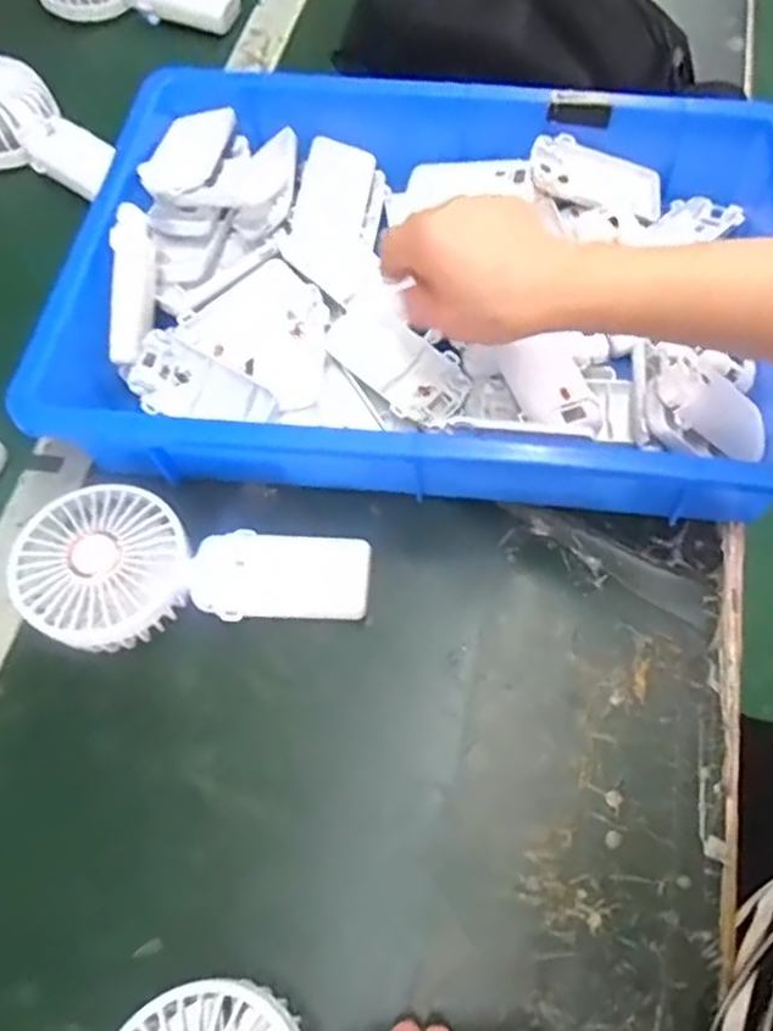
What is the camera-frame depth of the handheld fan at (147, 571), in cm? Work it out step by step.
Edge pixels: (7, 567), (370, 567)
Physical span parallel to the image plane ≈ 19.5 cm
Span in pixels = 370 − 7 = 363 px
Focal length ≈ 750 px
Distance = focal length × physical span / span in pixels = 750 × 19.5 / 363 = 40.3 cm
